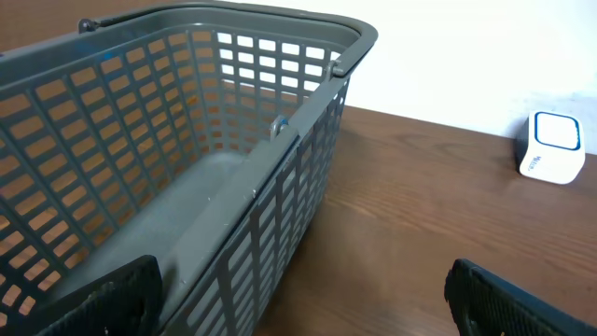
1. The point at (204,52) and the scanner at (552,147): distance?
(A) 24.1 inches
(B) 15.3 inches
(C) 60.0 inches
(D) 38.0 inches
(A) 24.1 inches
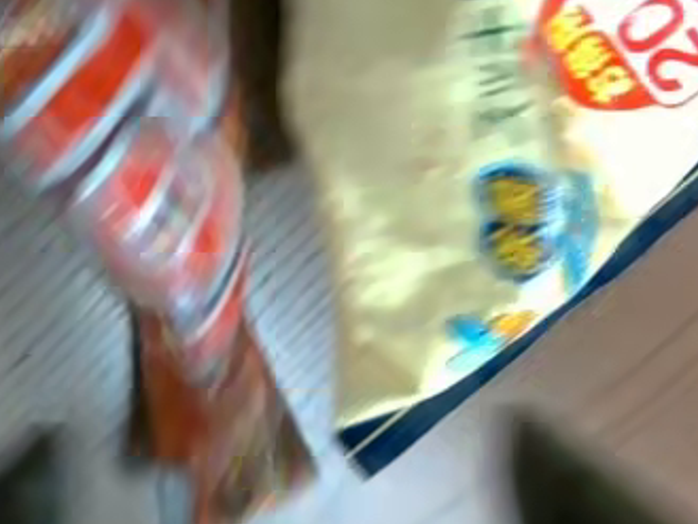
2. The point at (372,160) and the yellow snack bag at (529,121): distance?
1.0 inches
